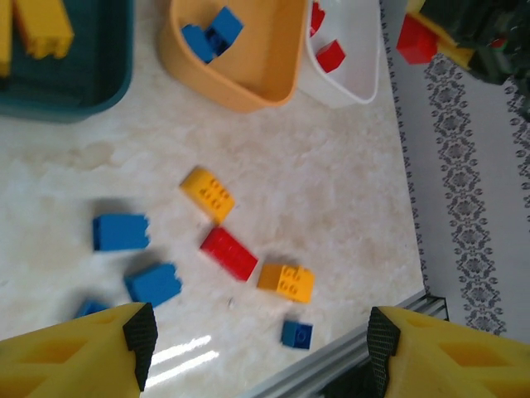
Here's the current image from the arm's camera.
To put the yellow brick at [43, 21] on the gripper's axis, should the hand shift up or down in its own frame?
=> You'd move up.
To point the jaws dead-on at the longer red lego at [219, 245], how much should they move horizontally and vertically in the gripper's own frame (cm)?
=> You'd move 4.6 centimeters left and 12.6 centimeters down.
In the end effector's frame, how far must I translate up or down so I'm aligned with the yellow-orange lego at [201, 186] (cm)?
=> Shift 6.7 centimeters down.
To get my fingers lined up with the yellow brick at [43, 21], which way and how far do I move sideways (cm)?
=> Probably 17.7 centimeters left.
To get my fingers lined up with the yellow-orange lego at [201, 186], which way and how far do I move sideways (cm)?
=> Probably 6.5 centimeters left.
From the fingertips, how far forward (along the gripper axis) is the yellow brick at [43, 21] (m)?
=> Around 0.227 meters forward.
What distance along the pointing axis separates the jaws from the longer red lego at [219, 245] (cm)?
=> Close to 22.9 centimeters.
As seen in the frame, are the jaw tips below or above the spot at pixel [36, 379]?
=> In the frame, the jaw tips are above the spot at pixel [36, 379].
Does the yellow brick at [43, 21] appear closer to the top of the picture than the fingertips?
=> Yes.
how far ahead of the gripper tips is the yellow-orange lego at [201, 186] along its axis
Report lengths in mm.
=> 252 millimeters more.
